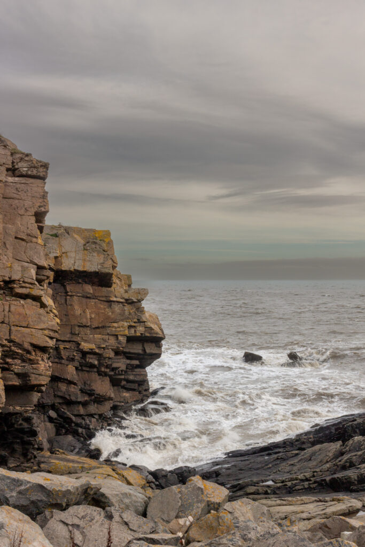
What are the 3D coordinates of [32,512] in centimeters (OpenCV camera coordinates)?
(-334, 533, 924)

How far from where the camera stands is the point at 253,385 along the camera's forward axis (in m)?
28.8

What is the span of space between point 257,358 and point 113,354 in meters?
17.2

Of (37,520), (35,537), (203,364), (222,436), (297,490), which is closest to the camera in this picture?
(35,537)

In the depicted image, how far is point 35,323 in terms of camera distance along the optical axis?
1527 centimetres

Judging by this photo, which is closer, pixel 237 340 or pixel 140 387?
pixel 140 387

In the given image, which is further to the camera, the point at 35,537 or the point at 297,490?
the point at 297,490

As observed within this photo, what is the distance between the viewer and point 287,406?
24.5m

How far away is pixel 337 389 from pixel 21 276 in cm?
2168

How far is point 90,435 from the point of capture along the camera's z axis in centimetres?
2019

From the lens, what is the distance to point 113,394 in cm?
2225

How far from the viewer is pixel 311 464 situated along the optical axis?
639 inches

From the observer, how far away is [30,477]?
10.2 metres

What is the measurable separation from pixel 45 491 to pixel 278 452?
38.7ft

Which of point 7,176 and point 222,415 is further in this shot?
point 222,415

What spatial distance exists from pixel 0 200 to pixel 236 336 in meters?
35.8

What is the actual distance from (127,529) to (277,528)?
319 cm

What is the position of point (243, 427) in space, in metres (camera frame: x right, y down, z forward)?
(3.26, 8.15, 21.95)

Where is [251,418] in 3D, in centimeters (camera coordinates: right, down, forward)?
(381, 802, 2288)

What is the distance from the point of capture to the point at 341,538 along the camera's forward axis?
8336 millimetres

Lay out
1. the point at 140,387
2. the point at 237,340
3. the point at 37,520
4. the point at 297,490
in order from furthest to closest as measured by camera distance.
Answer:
the point at 237,340, the point at 140,387, the point at 297,490, the point at 37,520

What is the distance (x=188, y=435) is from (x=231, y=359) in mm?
16178

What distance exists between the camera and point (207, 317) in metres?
65.9
